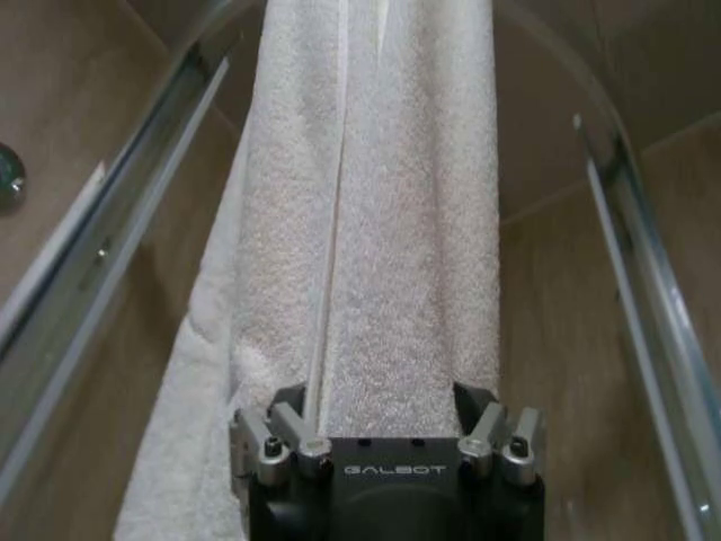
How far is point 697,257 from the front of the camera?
76.2cm

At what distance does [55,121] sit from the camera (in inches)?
29.24

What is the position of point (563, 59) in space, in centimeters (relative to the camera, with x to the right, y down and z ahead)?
(26.0, -20.9, 47.0)

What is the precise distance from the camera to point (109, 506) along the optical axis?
25.89 inches

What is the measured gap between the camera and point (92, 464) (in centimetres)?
65.5

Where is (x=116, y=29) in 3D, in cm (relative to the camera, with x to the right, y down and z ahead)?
(-59.5, -44.7, 88.7)

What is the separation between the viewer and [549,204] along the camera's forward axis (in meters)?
1.036

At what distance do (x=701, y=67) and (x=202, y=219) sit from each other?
116.3 centimetres

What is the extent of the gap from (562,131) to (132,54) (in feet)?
3.542

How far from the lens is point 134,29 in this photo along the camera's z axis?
3.026 ft

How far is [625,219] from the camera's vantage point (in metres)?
0.494

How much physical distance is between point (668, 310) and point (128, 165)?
627 mm

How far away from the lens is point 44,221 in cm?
68.7

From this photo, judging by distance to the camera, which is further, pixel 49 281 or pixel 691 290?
pixel 691 290

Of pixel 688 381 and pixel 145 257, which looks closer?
pixel 688 381

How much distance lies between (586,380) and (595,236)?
0.282m

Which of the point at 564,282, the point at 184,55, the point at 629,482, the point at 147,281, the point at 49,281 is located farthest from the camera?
the point at 564,282
